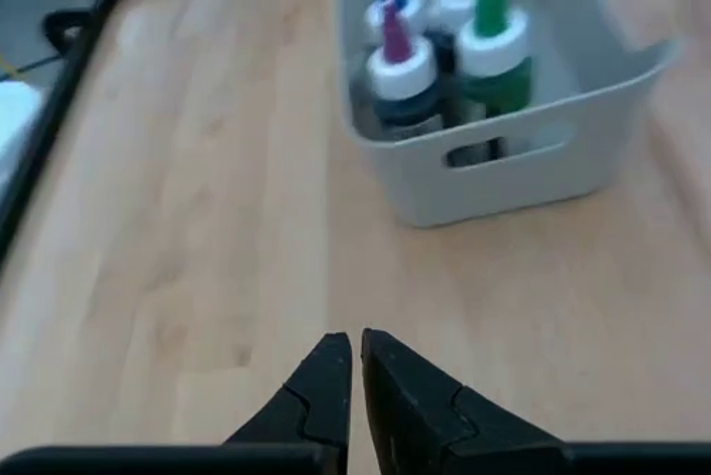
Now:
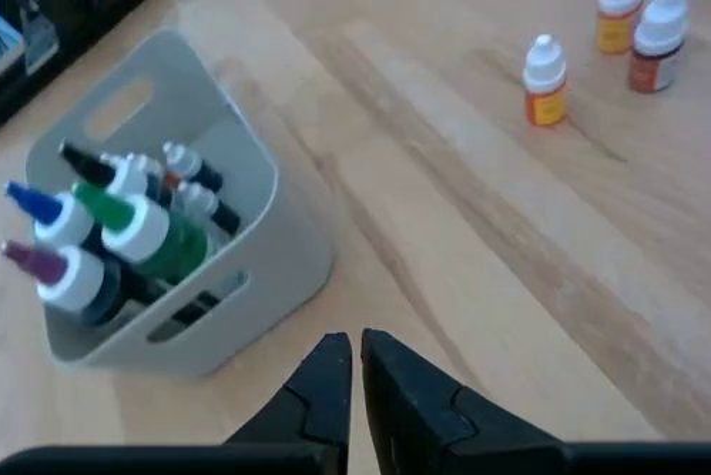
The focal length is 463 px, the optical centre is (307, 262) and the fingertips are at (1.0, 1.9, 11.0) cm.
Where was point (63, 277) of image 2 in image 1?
[406, 61]
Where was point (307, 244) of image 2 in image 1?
[625, 137]
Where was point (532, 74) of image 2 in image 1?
out of view
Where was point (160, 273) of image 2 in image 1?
[487, 97]
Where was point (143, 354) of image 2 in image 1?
[425, 169]
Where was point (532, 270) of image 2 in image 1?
out of view
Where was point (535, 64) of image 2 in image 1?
out of view
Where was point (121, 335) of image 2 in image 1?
[418, 142]
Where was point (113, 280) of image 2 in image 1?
[437, 87]
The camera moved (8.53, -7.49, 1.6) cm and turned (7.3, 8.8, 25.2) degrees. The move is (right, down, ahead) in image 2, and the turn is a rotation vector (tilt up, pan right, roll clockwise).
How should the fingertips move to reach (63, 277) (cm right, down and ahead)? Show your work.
Same point in image 1: (406, 61)
Lens distortion: small
Corrected for the turn = (406, 61) rotated by (-7.3, -8.8, -25.2) degrees = (256, 121)
Parallax in x = 256 - 63 = 193 px
Pixels from centre = 256 - 307 = -51 px
Depth = (focal length · move right - pixels from centre · move ahead) / parallax = (463 · 8.53 - (-51) · 1.6) / 193 = (3949.39 - (-81.6)) / 193 = 4030.99 / 193 = 20.9 cm
Right of the camera = (x - centre x) · depth / focal length = (63 - 307) · 20.9 / 463 = -11.0 cm
Down from the camera = (y - centre y) · depth / focal length = (277 - 262) · 20.9 / 463 = 0.7 cm
Offset = (right, down, depth) - fingertips = (-11.0, 0.7, 20.9) - (1.0, 1.9, 11.0) = (-12.0, -1.2, 9.9) cm
Between the fingers? no
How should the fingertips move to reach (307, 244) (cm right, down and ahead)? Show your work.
Same point in image 1: (625, 137)
Lens distortion: small
Corrected for the turn = (625, 137) rotated by (-7.3, -8.8, -25.2) degrees = (462, 110)
Parallax in x = 462 - 307 = 155 px
Pixels from centre = 462 - 307 = 155 px
Depth = (focal length · move right - pixels from centre · move ahead) / parallax = (463 · 8.53 - 155 · 1.6) / 155 = (3949.39 - 248) / 155 = 3701.39 / 155 = 23.9 cm
Right of the camera = (x - centre x) · depth / focal length = (307 - 307) · 23.9 / 463 = 0.0 cm
Down from the camera = (y - centre y) · depth / focal length = (244 - 262) · 23.9 / 463 = -0.9 cm
Offset = (right, down, depth) - fingertips = (0.0, -0.9, 23.9) - (1.0, 1.9, 11.0) = (-1.0, -2.8, 12.9) cm
Between the fingers? no
